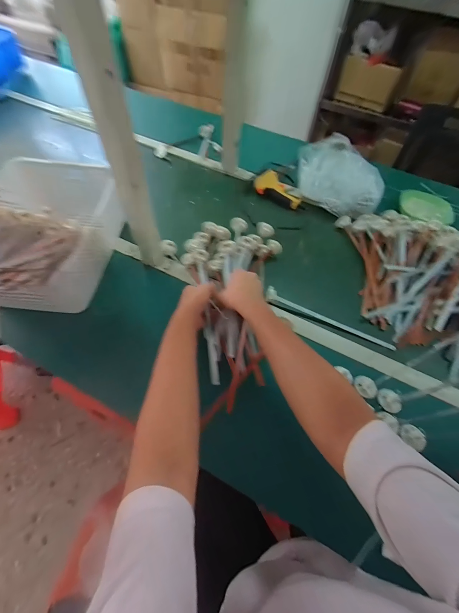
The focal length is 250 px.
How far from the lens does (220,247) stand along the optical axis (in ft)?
2.019

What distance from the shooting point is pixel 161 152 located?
34.56 inches

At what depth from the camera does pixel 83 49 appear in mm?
301

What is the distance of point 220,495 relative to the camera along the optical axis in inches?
22.11

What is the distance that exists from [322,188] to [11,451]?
155.2 cm

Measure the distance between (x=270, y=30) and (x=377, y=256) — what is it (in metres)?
1.898

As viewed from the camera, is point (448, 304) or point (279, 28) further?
point (279, 28)

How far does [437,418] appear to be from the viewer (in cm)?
47.4

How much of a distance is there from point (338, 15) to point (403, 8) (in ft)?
1.046

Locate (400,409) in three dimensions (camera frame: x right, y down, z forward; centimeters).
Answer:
(31.6, 19.1, 46.7)

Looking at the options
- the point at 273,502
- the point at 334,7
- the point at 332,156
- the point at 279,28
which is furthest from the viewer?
the point at 279,28

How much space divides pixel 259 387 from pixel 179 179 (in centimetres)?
76.5

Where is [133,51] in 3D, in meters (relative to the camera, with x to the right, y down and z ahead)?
(-0.769, -2.033, 2.013)

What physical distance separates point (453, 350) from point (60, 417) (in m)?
1.425

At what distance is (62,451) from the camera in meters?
1.067

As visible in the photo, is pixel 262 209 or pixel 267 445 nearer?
pixel 267 445

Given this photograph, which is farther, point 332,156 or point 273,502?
point 332,156

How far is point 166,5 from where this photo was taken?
1714 mm

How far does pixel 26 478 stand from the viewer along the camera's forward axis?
102.2cm

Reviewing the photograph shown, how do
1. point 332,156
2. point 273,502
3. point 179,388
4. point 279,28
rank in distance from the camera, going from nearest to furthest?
point 179,388
point 273,502
point 332,156
point 279,28

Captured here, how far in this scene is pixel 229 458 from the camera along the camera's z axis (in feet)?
1.518

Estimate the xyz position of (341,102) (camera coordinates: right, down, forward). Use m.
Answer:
(0.735, -1.333, 1.655)

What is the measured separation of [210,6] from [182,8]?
20.4 cm
